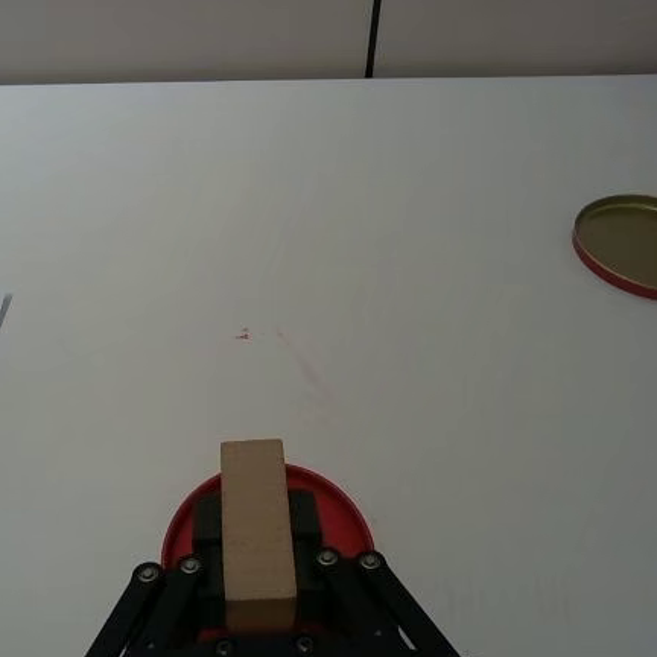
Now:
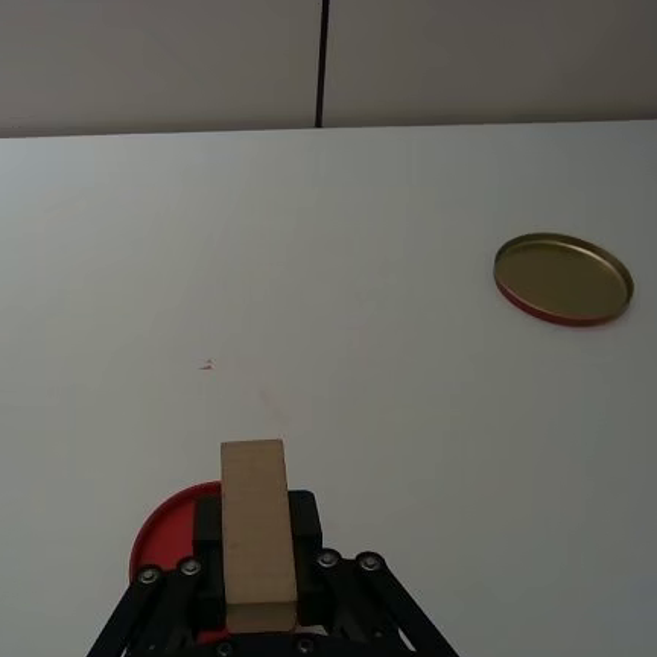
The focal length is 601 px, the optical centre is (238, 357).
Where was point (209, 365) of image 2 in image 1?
[247, 337]
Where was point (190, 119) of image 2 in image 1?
[228, 70]
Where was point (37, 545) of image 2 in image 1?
[49, 536]
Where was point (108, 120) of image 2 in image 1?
[138, 71]
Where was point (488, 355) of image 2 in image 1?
[572, 332]
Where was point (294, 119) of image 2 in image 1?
[342, 67]
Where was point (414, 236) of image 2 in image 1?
[480, 198]
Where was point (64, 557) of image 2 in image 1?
[79, 552]
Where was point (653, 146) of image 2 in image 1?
out of view
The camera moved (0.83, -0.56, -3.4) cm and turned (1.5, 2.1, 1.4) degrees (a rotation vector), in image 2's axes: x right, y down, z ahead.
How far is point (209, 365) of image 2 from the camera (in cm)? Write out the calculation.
Same point in image 1: (247, 337)
Lens distortion: small
Without the rotation = (247, 337) rotated by (-1.5, -2.1, -1.4) degrees = (225, 353)
Shift in x = 225 − 209 = 16 px
Pixels from centre = 225 − 238 = -13 px
Depth = (focal length × move right − pixels from centre × move ahead) ÷ shift = (601 × 0.83 − (-13) × (-3.4)) ÷ 16 = (498.83 − 44.2) ÷ 16 = 454.63 ÷ 16 = 28.4 cm
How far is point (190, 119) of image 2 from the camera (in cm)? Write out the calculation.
Same point in image 1: (228, 70)
Lens distortion: small
Without the rotation = (228, 70) rotated by (-1.5, -2.1, -1.4) degrees = (199, 89)
Shift in y = 89 − 119 = -30 px
Pixels from centre = 89 − 357 = -268 px
Depth = (focal length × move down − pixels from centre × move ahead) ÷ shift = (601 × (-0.56) − (-268) × (-3.4)) ÷ (-30) = (-336.56 − 911.2) ÷ (-30) = -1247.76 ÷ (-30) = 41.6 cm
